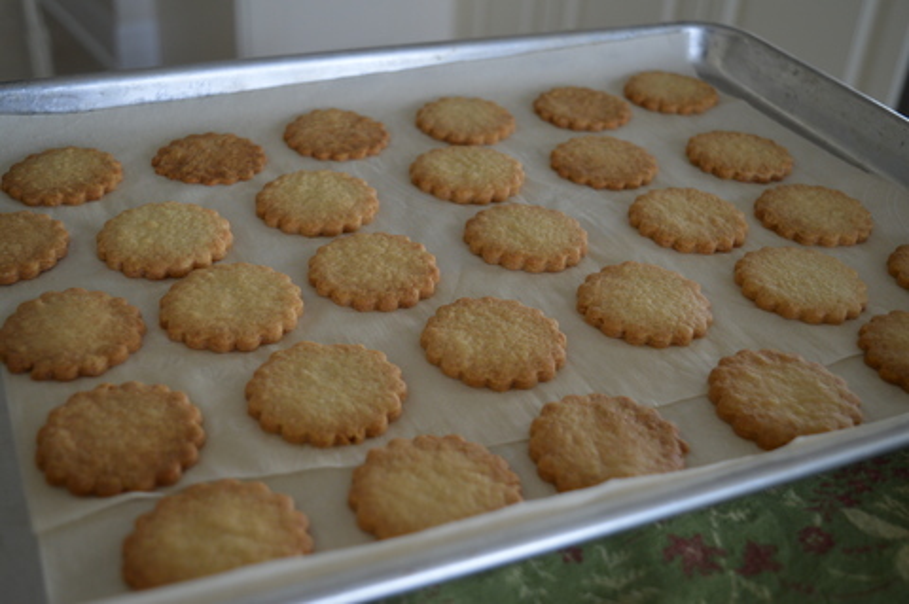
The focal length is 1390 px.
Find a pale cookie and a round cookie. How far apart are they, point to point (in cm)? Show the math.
Pale cookie: pixel (213, 532), depth ≈ 45.2 cm
Round cookie: pixel (428, 485), depth ≈ 47.7 cm
Difference in the image plane ≈ 7.1 cm
Depth difference = 47.7 − 45.2 = 2.5 cm
Straight-line distance = √(difference in the image plane² + depth difference²) = √(7.1² + 2.5²) = 7.5 cm
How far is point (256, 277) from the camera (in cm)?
57.5
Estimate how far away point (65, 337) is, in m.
0.53
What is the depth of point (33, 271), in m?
0.57
